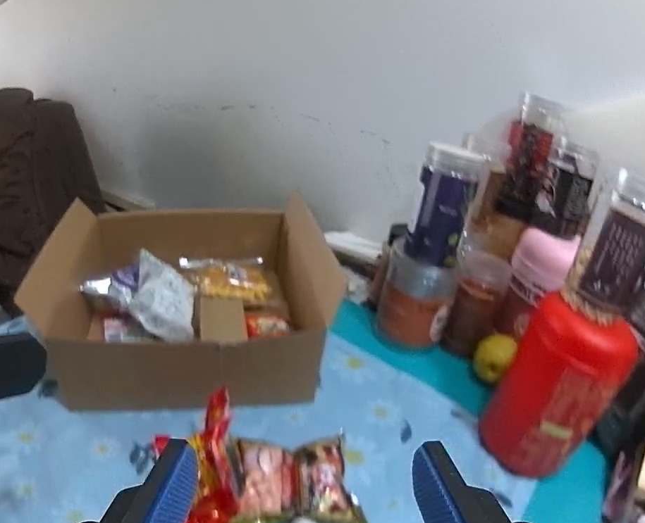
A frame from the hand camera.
The camera sees the open cardboard box located at column 187, row 372 at a depth of 32 cm.
A straight line from the red canister located at column 555, row 393 to point column 440, row 146 would be 25 cm long.
The scene depth at the brown-red packet located at column 295, row 479 is 27 cm.
The camera is separated from point column 614, row 310 by 28 cm.
The distance between the lens and the red canister located at column 555, row 393 is 29 cm.
